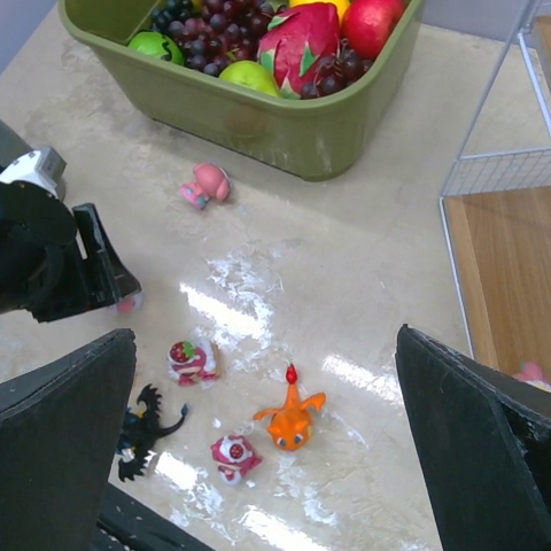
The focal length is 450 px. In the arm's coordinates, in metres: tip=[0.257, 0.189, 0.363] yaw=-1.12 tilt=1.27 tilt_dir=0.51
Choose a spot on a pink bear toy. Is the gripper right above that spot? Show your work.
Pink bear toy: at (210, 184)
Spot straight below the gripper: (321, 426)
Gap right in the image ≈ -0.120 m
Gap up in the image ≈ 0.278 m
Image right, in the arm's axes = (cos(yaw), sin(yaw)) = (cos(-1.12), sin(-1.12)) = (0.436, -0.900)
Image up, in the arm's axes = (-sin(yaw), cos(yaw)) = (0.900, 0.436)
Move = gap right × image right + gap up × image up = -0.120 × (0.436, -0.900) + 0.278 × (0.900, 0.436) = (0.198, 0.229) m
Target = tip + move = (0.257, 0.189) + (0.198, 0.229) = (0.455, 0.418) m
Length of the move = √(0.198² + 0.229²) = 0.303 m
Lined up (within 0.02 m)? 0.303 ≥ 0.02, so no
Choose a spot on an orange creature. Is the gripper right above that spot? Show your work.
Orange creature: at (289, 427)
Spot straight below the gripper: (321, 426)
Gap right in the image ≈ -0.027 m
Gap up in the image ≈ -0.005 m
Image right, in the arm's axes = (cos(yaw), sin(yaw)) = (cos(-1.12), sin(-1.12)) = (0.436, -0.900)
Image up, in the arm's axes = (-sin(yaw), cos(yaw)) = (0.900, 0.436)
Move = gap right × image right + gap up × image up = -0.027 × (0.436, -0.900) + (-0.005) × (0.900, 0.436) = (-0.016, 0.022) m
Target = tip + move = (0.257, 0.189) + (-0.016, 0.022) = (0.241, 0.211) m
Length of the move = √((-0.016)² + 0.022²) = 0.027 m
Lined up (within 0.02 m)? 0.027 ≥ 0.02, so no
